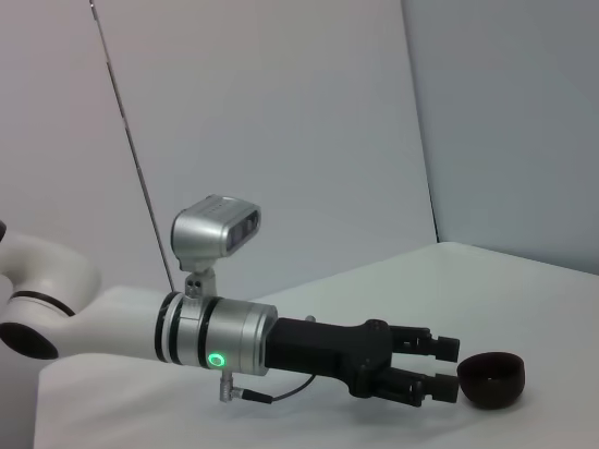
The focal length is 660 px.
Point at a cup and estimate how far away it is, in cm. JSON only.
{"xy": [490, 377], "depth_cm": 52.7}
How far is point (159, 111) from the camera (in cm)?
81.8
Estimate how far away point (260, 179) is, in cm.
88.9
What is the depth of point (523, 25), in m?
0.75
